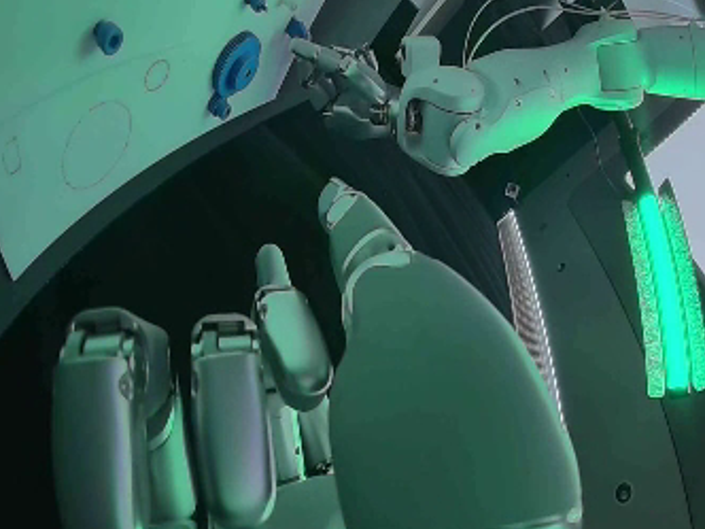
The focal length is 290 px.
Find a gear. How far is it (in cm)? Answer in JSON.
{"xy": [241, 62], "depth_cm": 23.2}
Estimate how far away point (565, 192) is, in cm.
211.6
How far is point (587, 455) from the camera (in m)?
1.095
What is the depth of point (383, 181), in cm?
128.0
